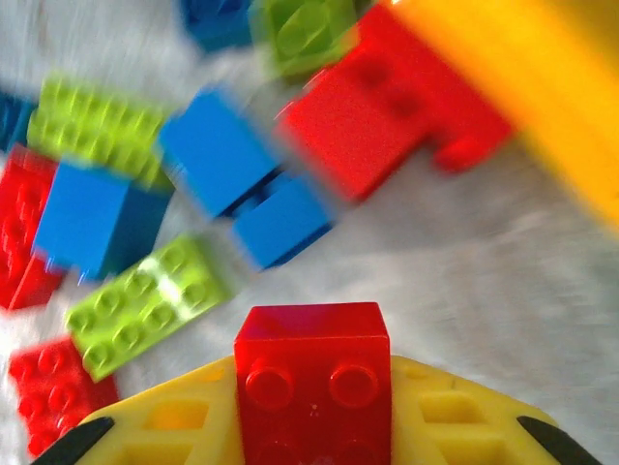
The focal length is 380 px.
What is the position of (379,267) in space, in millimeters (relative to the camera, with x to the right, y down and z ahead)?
(29, 14, 157)

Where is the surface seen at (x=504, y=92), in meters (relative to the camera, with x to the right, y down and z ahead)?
(0.062, -0.045, 0.120)

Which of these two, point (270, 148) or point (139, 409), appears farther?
point (270, 148)

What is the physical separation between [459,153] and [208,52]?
4.52 inches

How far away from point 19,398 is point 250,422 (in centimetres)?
14.2

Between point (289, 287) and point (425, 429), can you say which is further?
point (289, 287)

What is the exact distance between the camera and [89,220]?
144mm

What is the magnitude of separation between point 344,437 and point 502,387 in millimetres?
102

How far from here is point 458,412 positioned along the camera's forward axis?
7.2 centimetres

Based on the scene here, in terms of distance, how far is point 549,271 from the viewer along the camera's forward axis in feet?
0.482

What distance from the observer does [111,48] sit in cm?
18.0

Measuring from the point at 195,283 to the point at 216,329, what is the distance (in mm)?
30

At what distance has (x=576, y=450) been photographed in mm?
54

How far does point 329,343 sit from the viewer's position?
0.073m

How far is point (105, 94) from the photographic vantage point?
6.25 inches

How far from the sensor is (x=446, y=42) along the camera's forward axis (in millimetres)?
124

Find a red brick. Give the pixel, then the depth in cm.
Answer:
(311, 372), 7.4 cm

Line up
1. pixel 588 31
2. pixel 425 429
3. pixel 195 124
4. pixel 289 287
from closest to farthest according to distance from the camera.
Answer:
pixel 425 429, pixel 588 31, pixel 195 124, pixel 289 287
